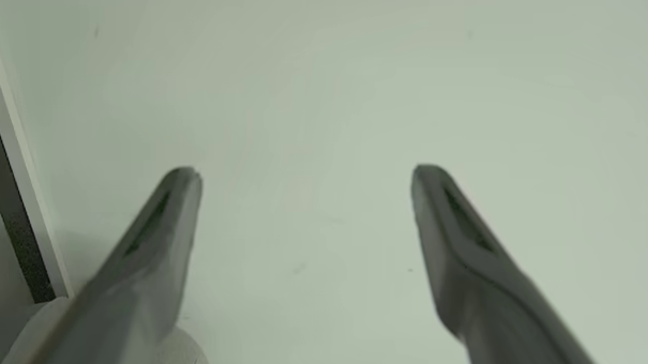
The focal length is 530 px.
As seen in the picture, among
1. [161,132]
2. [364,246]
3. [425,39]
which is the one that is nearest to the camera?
[425,39]

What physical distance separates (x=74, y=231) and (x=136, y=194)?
0.447 feet

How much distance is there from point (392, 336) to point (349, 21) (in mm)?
518

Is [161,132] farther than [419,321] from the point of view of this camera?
No

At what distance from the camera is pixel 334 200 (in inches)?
27.56

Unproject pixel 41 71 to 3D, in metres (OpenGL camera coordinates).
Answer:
(-0.345, 0.135, -0.608)

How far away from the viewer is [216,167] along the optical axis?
67.7cm

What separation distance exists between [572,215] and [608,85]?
0.18 m

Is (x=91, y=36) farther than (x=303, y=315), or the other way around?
(x=303, y=315)

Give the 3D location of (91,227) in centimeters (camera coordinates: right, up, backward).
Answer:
(-34.2, -6.6, -75.8)

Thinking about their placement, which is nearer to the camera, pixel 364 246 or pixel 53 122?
pixel 53 122

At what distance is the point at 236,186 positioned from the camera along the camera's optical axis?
69.5 cm

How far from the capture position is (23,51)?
0.59 meters

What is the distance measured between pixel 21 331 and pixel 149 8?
1.445ft

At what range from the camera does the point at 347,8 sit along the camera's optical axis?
54.4cm

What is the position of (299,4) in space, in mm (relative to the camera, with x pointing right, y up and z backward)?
(-26, 190, -545)

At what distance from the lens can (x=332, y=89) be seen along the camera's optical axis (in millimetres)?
603

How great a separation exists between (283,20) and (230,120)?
5.68 inches

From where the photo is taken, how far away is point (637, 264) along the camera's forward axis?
732 mm

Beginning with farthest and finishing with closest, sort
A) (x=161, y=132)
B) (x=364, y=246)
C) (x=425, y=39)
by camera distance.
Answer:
(x=364, y=246), (x=161, y=132), (x=425, y=39)

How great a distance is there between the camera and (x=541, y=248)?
728 millimetres

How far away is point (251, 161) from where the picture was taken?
669 millimetres

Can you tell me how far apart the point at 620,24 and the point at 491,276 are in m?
0.57
